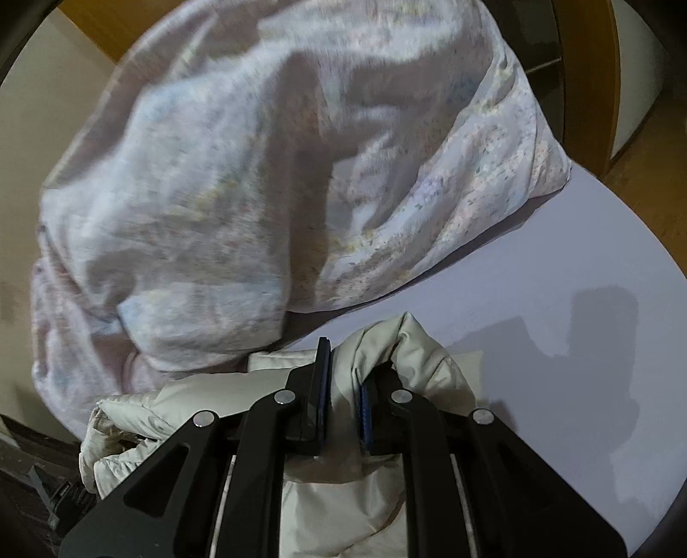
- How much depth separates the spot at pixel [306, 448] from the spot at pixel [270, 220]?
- 9.0 centimetres
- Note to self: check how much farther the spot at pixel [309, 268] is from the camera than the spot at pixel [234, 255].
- 3.8 centimetres
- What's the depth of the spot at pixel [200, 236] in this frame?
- 15.6 centimetres
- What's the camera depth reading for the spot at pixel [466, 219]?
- 19.8 centimetres
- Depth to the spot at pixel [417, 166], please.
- 16.2 centimetres
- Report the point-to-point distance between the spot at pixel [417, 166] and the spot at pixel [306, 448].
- 17.3 centimetres
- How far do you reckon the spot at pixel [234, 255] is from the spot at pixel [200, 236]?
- 2.9 centimetres
